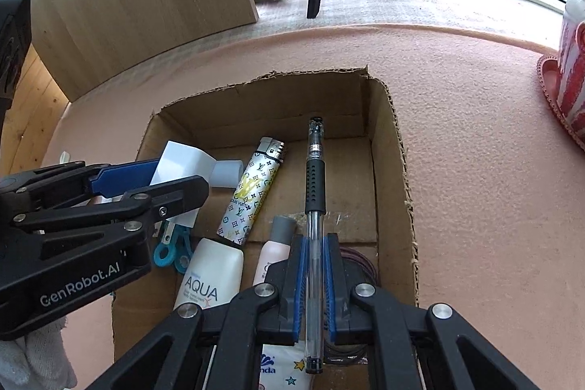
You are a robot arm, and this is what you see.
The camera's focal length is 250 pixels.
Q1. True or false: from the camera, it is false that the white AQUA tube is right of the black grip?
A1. True.

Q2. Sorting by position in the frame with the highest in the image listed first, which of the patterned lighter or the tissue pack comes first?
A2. The patterned lighter.

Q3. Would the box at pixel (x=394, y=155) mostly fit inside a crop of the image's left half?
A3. No.

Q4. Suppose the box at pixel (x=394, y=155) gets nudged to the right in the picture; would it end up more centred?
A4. No.

